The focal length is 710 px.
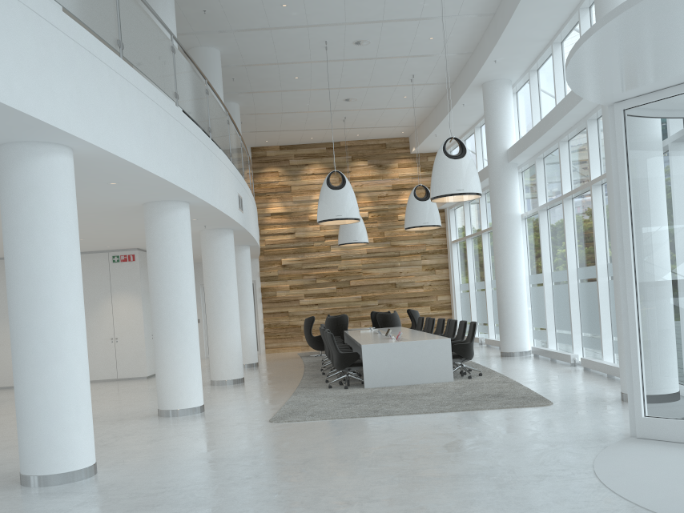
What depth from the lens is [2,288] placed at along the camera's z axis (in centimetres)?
1689

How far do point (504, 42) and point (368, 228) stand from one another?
10308mm

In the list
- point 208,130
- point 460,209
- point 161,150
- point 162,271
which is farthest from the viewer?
point 460,209

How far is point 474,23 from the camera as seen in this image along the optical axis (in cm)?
1413

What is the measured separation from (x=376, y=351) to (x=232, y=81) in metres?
8.04

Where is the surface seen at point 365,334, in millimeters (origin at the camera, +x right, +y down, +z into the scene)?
(508, 1688, 15171)

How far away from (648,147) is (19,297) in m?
5.81

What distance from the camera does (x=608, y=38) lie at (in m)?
4.92

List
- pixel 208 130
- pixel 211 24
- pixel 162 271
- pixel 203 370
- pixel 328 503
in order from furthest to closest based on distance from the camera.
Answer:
pixel 203 370, pixel 211 24, pixel 208 130, pixel 162 271, pixel 328 503

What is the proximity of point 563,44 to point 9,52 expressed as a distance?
35.0 ft

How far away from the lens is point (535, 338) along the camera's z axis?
1627 cm

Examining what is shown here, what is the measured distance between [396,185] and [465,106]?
18.5 feet

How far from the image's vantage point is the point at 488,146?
52.8 feet

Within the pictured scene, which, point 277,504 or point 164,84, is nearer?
point 277,504

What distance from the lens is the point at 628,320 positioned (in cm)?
657

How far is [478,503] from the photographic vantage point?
15.7ft

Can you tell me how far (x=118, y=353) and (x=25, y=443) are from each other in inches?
421

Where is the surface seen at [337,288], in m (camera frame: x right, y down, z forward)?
(-0.14, 1.05, 23.08)

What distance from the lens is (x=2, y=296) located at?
16.9 meters

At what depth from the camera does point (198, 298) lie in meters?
23.0

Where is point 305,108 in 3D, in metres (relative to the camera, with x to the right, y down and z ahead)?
(-0.96, -3.92, 19.25)

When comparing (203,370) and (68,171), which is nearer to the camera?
(68,171)

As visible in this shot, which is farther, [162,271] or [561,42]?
[561,42]
